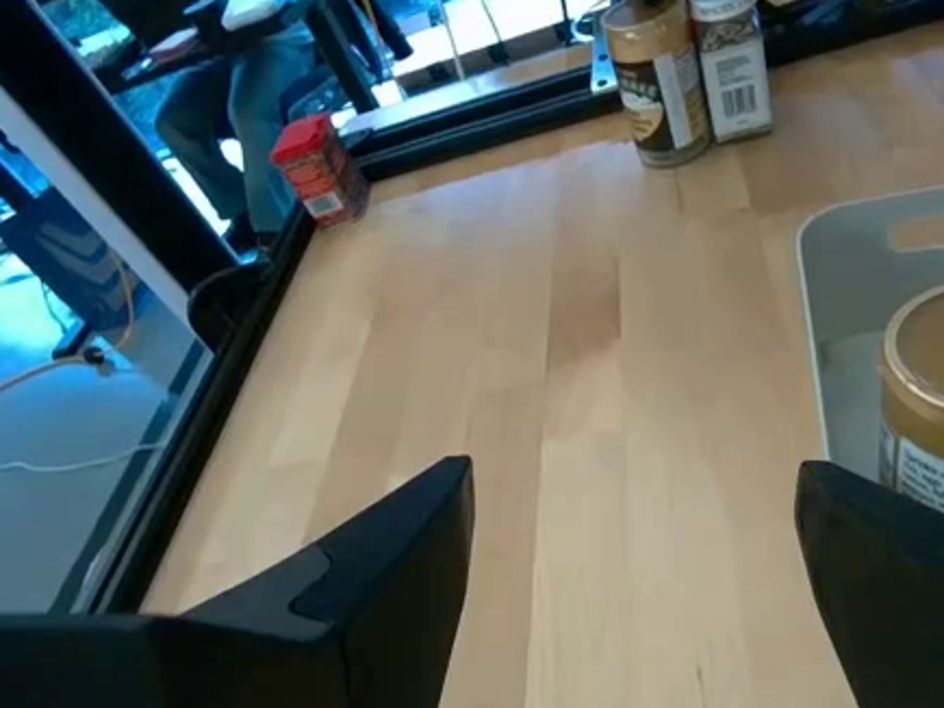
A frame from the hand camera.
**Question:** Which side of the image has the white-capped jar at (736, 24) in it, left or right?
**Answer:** right

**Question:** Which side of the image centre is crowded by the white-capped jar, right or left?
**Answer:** right

